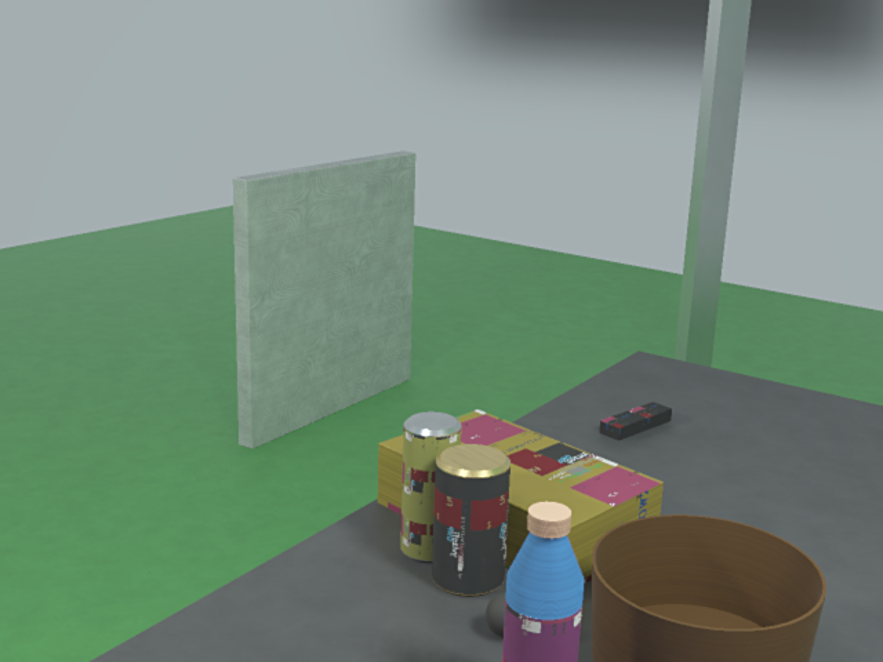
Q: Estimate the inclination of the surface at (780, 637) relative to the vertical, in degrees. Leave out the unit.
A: 4
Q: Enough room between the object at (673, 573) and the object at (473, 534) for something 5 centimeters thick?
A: Yes.
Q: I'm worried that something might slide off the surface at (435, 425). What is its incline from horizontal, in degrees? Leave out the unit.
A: 2
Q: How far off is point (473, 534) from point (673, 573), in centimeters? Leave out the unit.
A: 18
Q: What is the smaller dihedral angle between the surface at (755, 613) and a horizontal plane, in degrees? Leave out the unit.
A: 85
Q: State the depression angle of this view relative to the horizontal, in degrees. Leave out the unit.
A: 17
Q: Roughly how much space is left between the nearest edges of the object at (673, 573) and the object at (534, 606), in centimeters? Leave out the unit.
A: 4
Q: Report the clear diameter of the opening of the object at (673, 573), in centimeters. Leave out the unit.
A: 18
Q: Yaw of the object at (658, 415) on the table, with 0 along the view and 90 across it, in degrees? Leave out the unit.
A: 48
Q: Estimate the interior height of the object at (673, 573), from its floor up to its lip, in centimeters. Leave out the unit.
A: 8
